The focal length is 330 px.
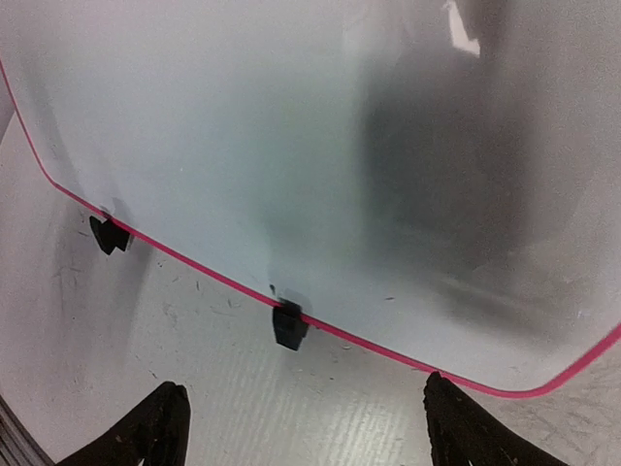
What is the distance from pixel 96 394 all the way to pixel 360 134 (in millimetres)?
302

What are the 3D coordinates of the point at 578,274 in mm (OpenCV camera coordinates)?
(84, 12, 77)

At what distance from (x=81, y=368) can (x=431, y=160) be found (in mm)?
326

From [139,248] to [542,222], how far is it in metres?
0.26

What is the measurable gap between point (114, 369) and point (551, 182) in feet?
1.00

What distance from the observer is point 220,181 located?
13.6 centimetres

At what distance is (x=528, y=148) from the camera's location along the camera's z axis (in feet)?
0.22

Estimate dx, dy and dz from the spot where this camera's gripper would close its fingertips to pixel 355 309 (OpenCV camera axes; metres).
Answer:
(0.021, -0.017, 0.055)

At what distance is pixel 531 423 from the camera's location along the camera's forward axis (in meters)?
0.14

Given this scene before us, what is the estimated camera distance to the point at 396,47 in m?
0.07

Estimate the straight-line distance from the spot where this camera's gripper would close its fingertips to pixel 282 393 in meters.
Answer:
0.11

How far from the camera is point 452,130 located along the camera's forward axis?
0.07m

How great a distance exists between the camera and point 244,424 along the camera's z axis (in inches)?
7.65

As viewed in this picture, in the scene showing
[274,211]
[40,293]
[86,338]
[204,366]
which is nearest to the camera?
[274,211]

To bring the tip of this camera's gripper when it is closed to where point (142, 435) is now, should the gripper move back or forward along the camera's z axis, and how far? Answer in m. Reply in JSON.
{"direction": "back", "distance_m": 0.031}

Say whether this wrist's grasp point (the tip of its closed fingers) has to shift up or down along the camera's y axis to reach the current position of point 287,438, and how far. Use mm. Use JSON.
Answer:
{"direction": "down", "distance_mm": 78}

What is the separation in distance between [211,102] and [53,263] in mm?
300

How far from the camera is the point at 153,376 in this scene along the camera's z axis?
222 millimetres

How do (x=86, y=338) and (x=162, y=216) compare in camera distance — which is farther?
(x=86, y=338)

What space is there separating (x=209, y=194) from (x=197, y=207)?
17mm

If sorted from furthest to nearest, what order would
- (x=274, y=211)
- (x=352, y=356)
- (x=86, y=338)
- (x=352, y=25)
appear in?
(x=86, y=338) > (x=352, y=356) > (x=274, y=211) > (x=352, y=25)

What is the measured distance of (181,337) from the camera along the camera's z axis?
0.22 m

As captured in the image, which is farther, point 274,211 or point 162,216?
point 162,216

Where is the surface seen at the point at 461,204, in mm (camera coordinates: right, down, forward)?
(45, -8, 89)

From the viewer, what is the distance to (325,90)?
0.09 metres

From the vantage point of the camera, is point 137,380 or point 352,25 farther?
point 137,380

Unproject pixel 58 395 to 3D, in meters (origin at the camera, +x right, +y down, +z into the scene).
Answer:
(-0.252, 0.167, 0.252)
